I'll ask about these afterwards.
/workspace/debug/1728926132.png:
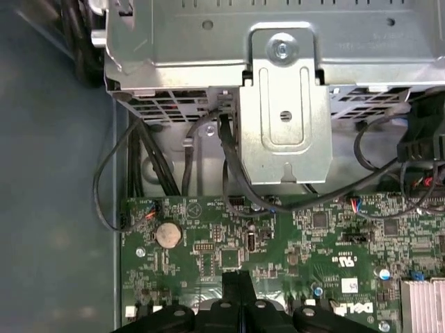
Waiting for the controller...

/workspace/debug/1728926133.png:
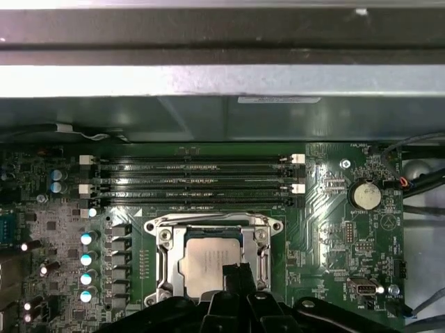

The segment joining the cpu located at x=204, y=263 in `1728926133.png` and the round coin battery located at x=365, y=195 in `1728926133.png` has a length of 13 cm.
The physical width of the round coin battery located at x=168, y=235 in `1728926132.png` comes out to 2 cm.
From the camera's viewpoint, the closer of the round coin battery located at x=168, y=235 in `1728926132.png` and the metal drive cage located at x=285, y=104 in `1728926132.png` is the metal drive cage.
